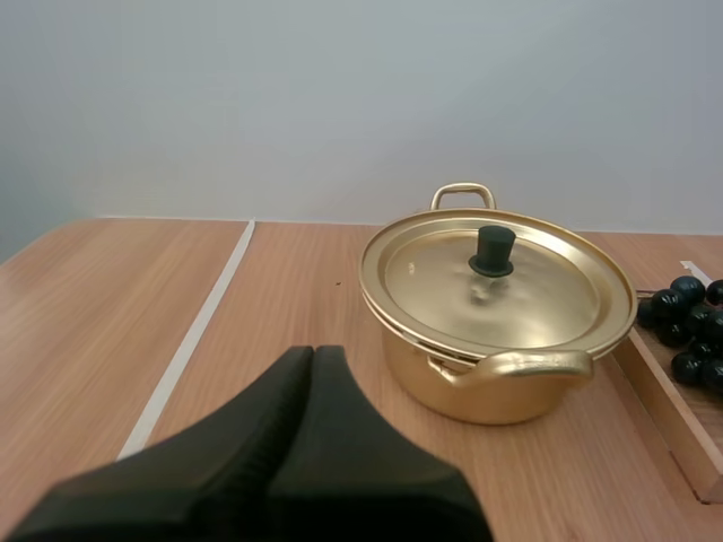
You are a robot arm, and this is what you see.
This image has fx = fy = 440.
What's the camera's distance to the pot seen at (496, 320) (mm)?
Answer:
About 245 millimeters.
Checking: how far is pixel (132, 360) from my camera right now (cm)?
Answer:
About 31.5 centimeters.
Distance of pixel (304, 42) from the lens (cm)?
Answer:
About 40.1 centimeters.
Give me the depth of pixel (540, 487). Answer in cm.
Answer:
About 23.9 centimeters.
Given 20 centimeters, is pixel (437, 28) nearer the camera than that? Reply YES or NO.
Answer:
NO.
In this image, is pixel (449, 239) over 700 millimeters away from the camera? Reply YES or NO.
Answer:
NO.
